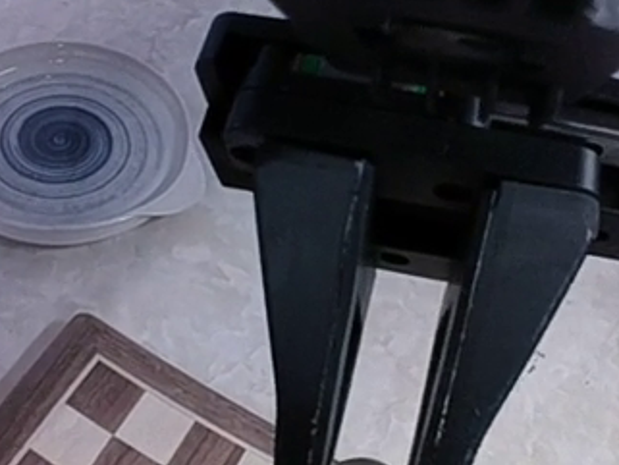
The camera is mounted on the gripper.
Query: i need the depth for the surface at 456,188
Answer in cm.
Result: 12.2 centimeters.
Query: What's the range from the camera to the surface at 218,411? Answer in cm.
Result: 34.6 centimeters.
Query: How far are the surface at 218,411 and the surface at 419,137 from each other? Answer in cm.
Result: 26.2 centimeters.
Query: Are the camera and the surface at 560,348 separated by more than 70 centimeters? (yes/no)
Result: No.
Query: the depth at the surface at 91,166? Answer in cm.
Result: 44.5 centimeters.
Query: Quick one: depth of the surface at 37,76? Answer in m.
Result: 0.480 meters.
